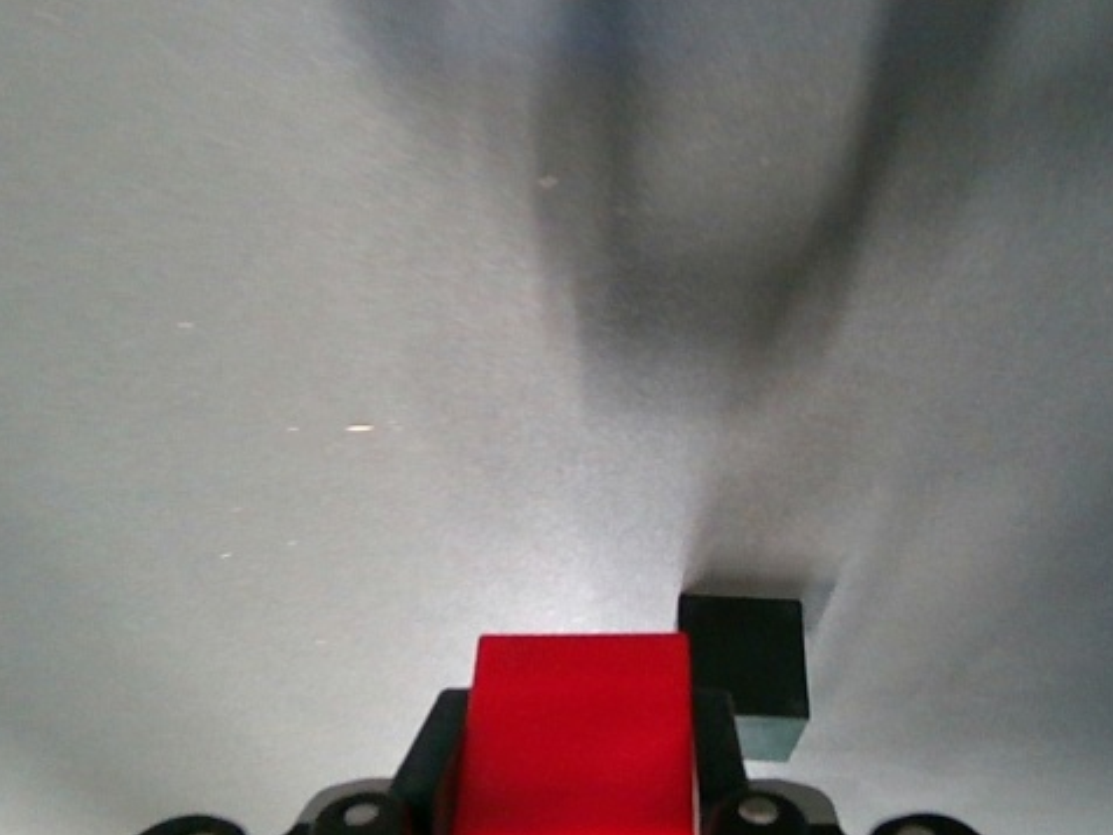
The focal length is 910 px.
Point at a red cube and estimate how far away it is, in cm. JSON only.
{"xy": [578, 747], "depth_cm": 13.2}
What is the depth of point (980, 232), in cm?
15.1
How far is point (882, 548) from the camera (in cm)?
22.9
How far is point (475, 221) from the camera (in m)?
0.153
